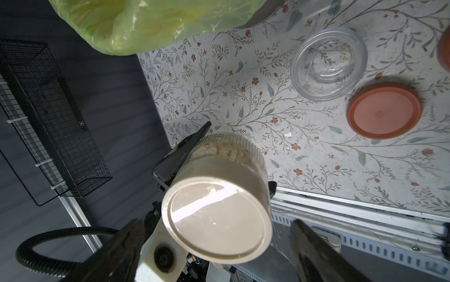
<question>lateral/vertical alignment correction for the yellow-green bag at (124,27)</question>
<answer>7.2 centimetres to the left, then 10.4 centimetres up</answer>
<question>How far ahead, along the approach direction, is the yellow-green bag at (124,27) from the gripper fingers?</question>
<answer>~7.8 centimetres</answer>
